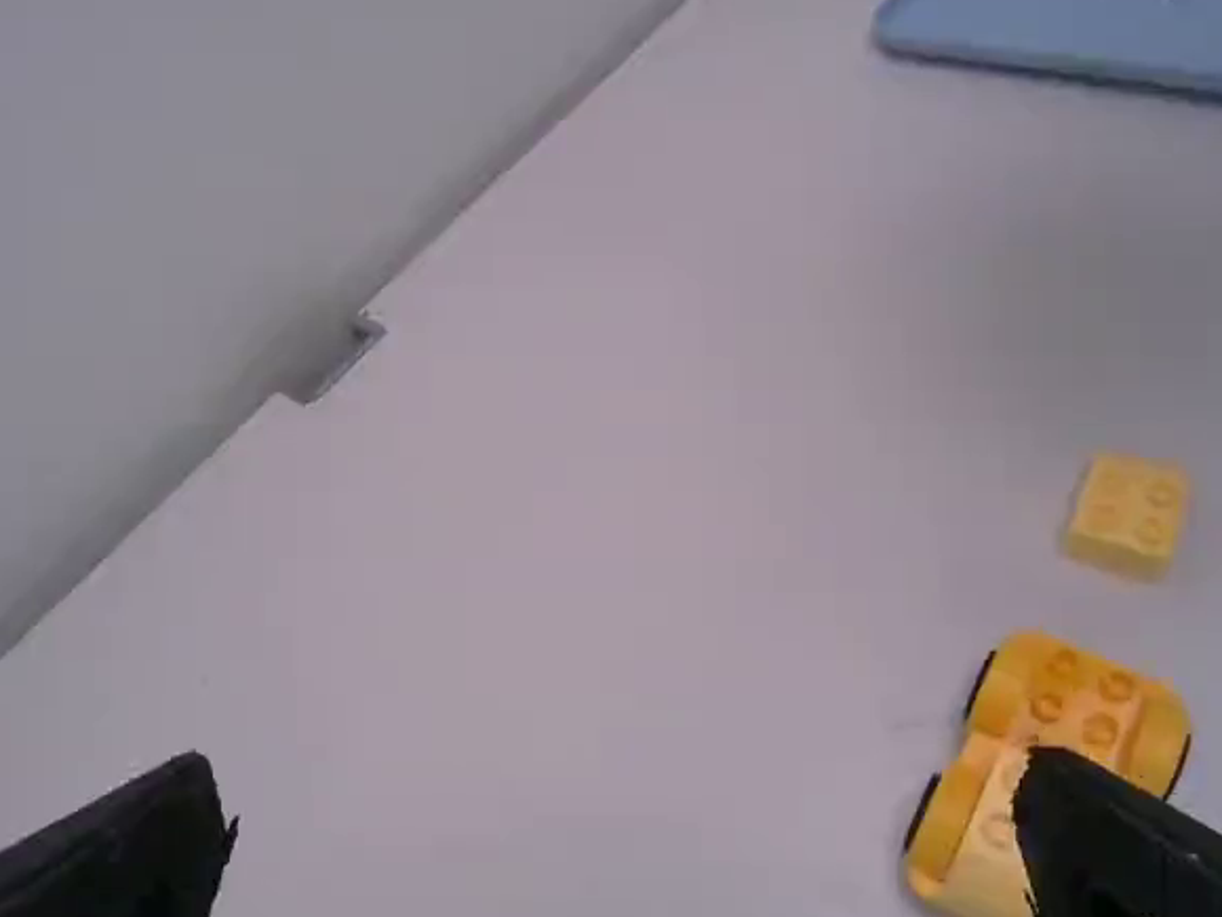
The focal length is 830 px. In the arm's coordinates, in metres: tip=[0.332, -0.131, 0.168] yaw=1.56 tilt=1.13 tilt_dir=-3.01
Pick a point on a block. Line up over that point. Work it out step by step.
Block: at (1128, 521)
Spot straight below the gripper: below the picture
Offset right in the picture ≈ 0.133 m
Offset up in the picture ≈ 0.138 m
Picture right, in the arm's axes = (cos(yaw), sin(yaw)) = (cos(1.56), sin(1.56)) = (0.011, 1.000)
Picture up, in the arm's axes = (-sin(yaw), cos(yaw)) = (-1.000, 0.011)
Move = offset right · picture right + offset up · picture up = 0.133 · (0.011, 1.000) + 0.138 · (-1.000, 0.011) = (-0.137, 0.135) m
New position = tip + move = (0.332, -0.131) + (-0.137, 0.135) = (0.195, 0.004) m
Distance to move = √((-0.137)² + 0.135²) = 0.192 m
Lined up to begin with (within 0.02 m)? 0.192 ≥ 0.02, so no
